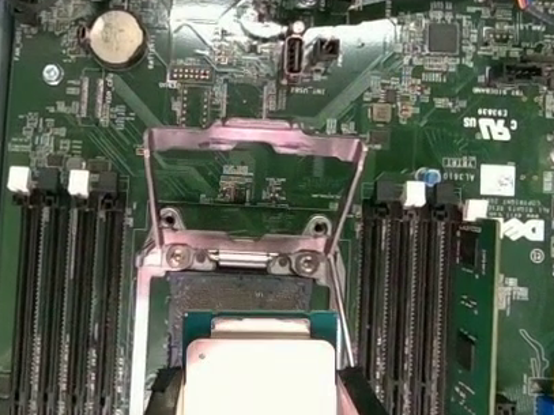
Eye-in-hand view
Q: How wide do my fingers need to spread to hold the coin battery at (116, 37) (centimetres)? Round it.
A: About 2 cm
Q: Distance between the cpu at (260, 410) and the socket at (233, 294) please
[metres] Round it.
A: About 0.05 m
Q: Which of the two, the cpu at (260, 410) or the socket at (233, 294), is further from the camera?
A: The socket
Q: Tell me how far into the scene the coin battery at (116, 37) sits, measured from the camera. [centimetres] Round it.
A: About 20 cm
